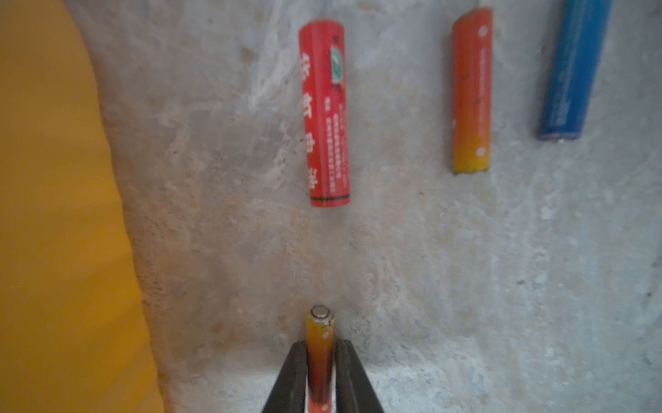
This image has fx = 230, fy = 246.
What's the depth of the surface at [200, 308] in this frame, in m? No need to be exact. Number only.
0.09
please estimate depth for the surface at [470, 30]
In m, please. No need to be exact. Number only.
0.07
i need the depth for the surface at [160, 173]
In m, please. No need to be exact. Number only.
0.08
